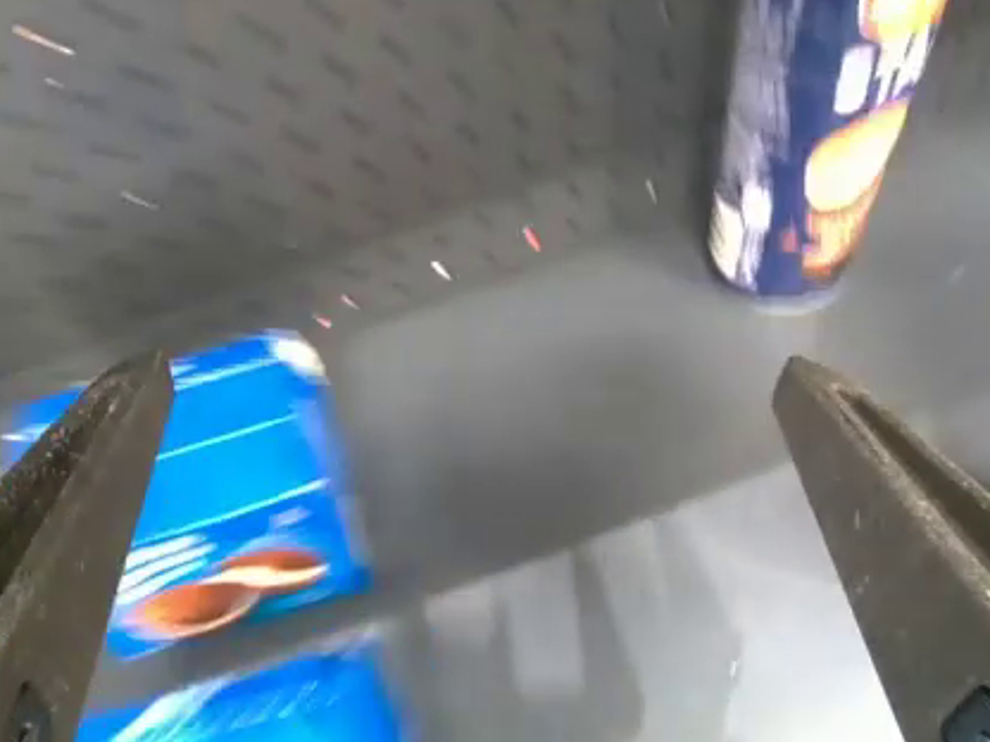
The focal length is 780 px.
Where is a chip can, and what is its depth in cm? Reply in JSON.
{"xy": [817, 129], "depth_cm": 30.7}
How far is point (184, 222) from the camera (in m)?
0.345
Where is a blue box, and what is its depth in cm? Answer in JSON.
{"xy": [222, 510], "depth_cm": 26.7}
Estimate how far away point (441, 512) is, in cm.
35.1
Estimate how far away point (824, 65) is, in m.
0.287
